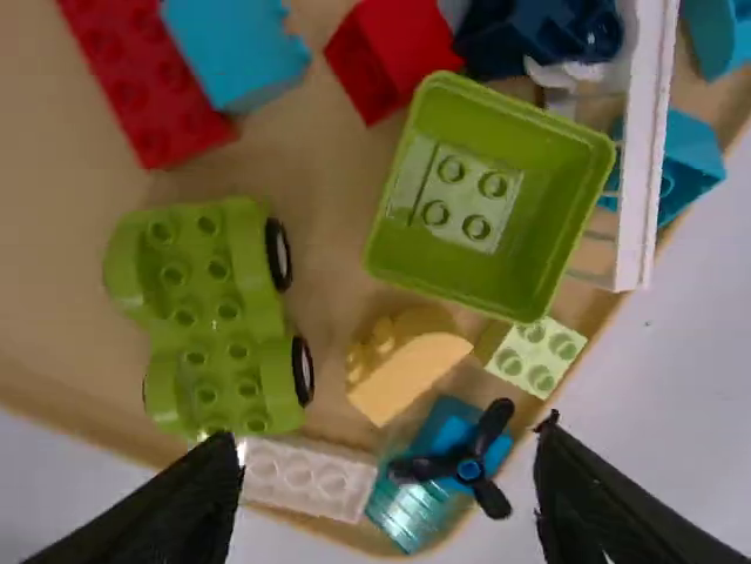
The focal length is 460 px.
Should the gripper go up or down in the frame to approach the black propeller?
down
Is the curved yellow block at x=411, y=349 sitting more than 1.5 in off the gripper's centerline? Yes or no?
no
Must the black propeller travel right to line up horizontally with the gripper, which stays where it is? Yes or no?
no
